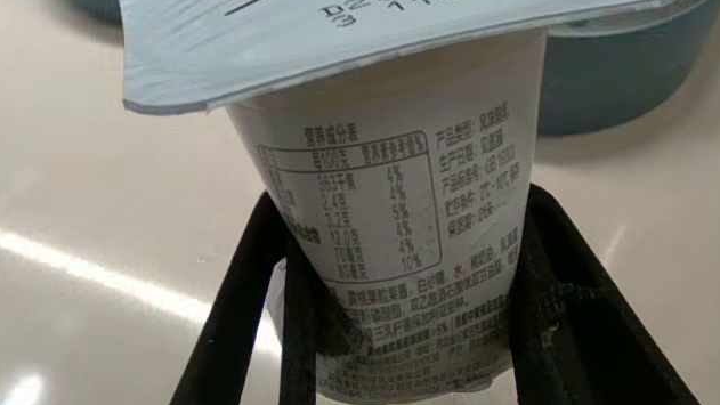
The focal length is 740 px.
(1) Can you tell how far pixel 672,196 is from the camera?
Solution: 25.4 centimeters
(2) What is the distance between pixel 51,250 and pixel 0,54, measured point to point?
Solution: 10.4 centimeters
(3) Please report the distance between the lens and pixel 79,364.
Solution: 23.5 centimeters
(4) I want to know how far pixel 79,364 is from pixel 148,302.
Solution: 2.9 centimeters
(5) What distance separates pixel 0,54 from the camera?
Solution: 31.0 centimeters
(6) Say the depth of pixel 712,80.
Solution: 27.8 centimeters
